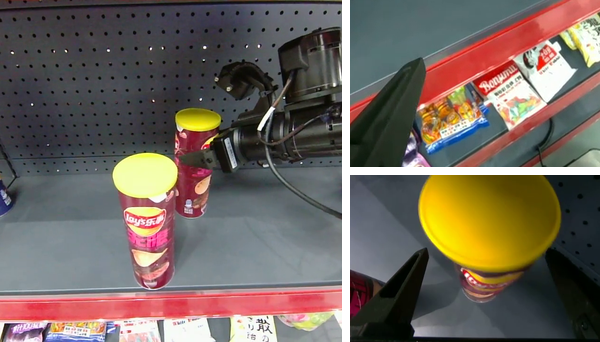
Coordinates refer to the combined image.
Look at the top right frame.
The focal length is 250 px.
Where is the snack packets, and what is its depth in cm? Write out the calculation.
Position in the image: (513, 90)
Edge pixels: (494, 105), (525, 80)
Size in pixels = sqrt((525 - 494)^2 + (105 - 80)^2) = 40 px
Actual size ≈ 10.9 cm
Depth = focal length * actual size / size in pixels = 250 * 10.9 / 40 = 68.1 cm
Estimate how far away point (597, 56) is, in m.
0.76
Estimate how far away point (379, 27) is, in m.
0.28
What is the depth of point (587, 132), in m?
1.18
